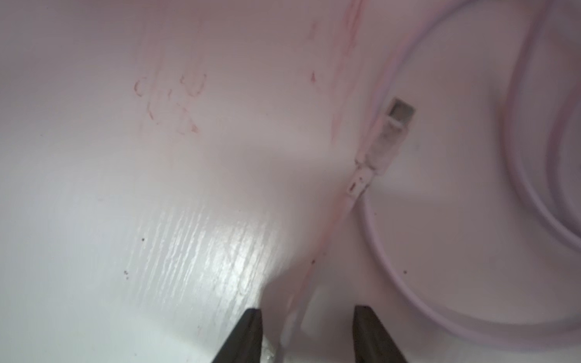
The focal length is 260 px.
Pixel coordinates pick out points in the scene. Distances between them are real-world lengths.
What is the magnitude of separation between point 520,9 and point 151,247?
0.15 metres

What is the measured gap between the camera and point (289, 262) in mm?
100

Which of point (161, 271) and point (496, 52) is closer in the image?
point (496, 52)

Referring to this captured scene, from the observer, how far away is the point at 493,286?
8.9cm

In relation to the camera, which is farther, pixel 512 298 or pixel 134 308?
pixel 134 308

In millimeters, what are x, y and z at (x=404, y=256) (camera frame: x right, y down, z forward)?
(42, 25, 93)

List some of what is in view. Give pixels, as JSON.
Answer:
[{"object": "charging cable", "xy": [359, 181]}]

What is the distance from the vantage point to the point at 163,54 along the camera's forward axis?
0.10 m

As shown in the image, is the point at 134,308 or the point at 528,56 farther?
the point at 134,308

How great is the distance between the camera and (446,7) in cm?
8.4

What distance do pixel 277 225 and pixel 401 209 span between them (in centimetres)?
4.5

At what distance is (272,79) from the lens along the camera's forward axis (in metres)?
0.10

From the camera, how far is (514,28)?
0.08m

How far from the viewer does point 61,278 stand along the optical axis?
0.378 feet

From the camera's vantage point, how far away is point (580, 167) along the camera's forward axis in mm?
82

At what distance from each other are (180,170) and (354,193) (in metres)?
0.07

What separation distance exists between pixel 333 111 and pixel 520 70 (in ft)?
0.21

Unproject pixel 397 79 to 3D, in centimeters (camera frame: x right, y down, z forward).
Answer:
(3.7, -3.3, 8.9)
